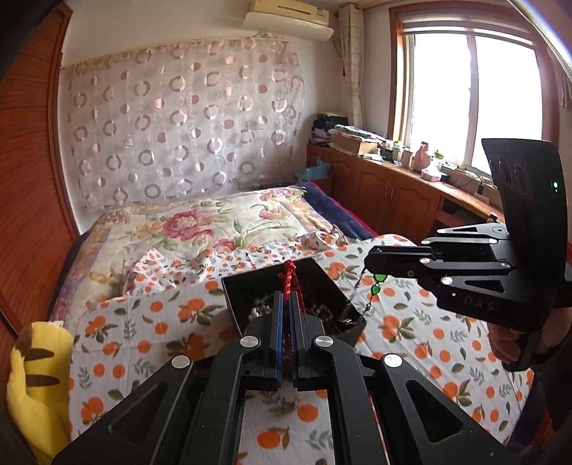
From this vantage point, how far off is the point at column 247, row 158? Approximately 6.6 ft
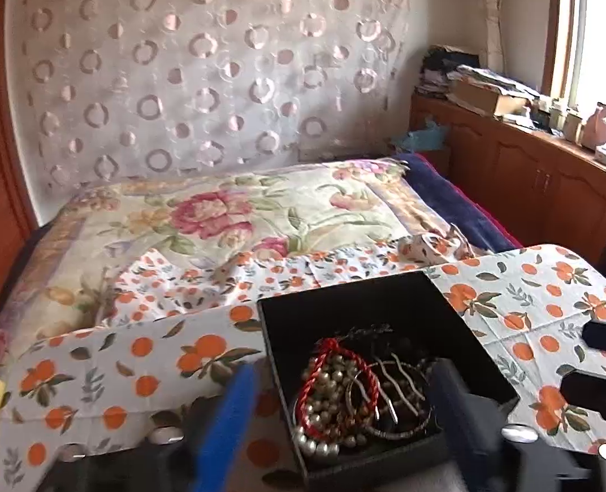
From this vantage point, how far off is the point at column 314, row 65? Approximately 6.1 ft
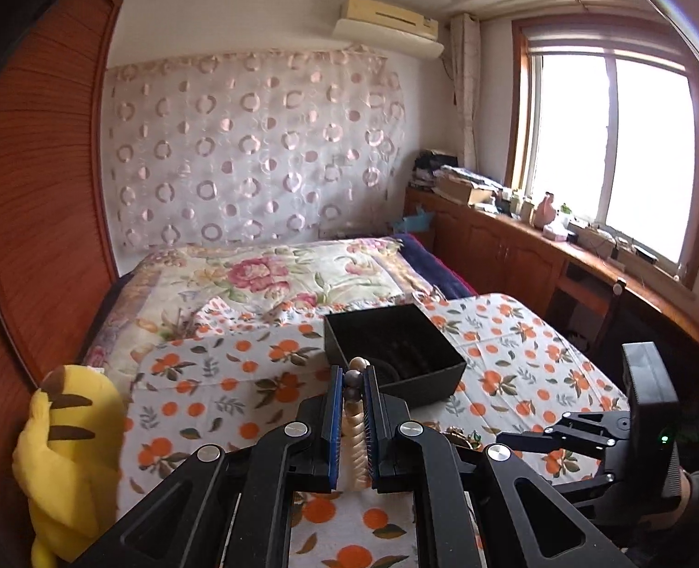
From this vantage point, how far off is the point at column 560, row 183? Approximately 4.8 ft
